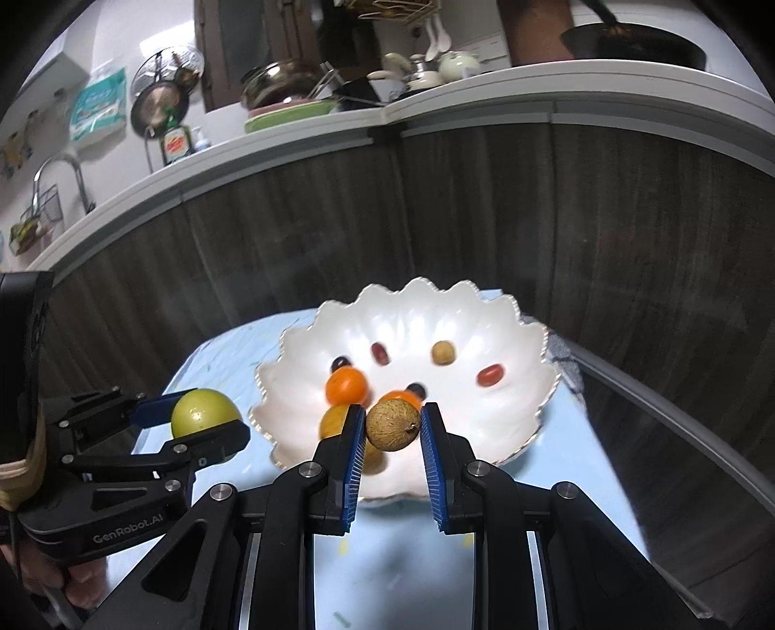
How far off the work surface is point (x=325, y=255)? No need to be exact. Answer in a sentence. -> It's 4 cm up.
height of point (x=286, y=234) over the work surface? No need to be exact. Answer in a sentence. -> It's 12 cm up.
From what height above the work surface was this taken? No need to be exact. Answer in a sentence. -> The camera is at 24 cm.
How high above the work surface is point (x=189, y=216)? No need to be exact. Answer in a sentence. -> It's 23 cm up.
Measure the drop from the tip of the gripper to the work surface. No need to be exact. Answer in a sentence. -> I'd estimate 13 cm.
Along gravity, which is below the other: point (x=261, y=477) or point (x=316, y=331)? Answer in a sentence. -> It's point (x=261, y=477).
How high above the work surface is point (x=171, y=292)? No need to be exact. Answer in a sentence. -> Its height is 11 cm.
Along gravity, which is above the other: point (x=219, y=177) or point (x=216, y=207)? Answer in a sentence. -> It's point (x=219, y=177).
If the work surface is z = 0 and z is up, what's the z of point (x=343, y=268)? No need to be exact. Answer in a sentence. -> Its height is 0 cm.
